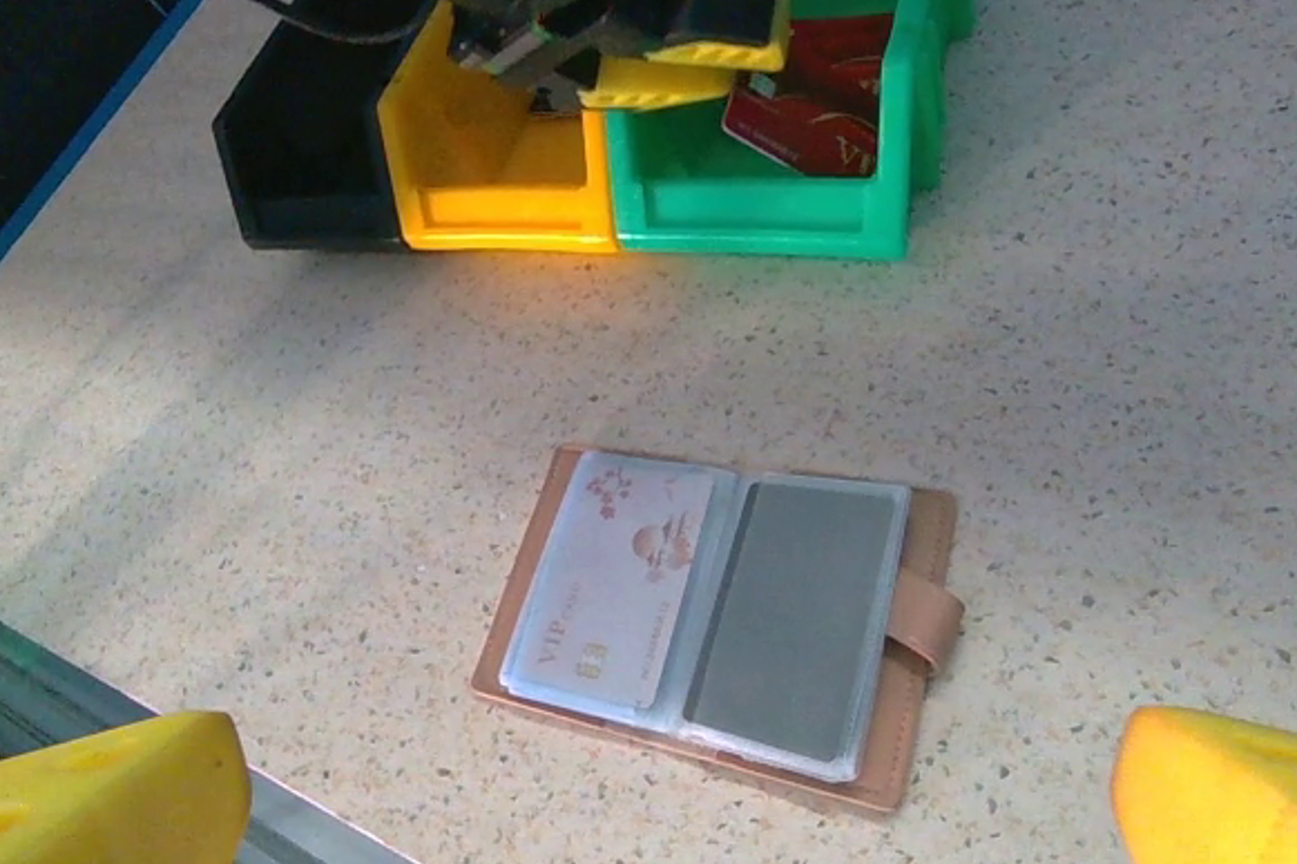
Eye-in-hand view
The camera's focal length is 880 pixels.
Which way, up or down in the image, would the white card at <617, 579> have to slide to end up at the yellow tray at <494, 199>?
Answer:
up
So in this shot, is the yellow tray at <494, 199> right or left of the black tray at <293, 166>?
Answer:
right
right or left: where does the white card at <617, 579> have to go to get to the holder at <929, 615>?
Answer:
right
Taking the black tray at <293, 166> as the reference point, is the grey card at <806, 612> to the right or to the left in the picture?
Answer:
right
Which side of the green tray at <784, 210> is the black tray at <293, 166> on in the image, left or right?
Answer:
left
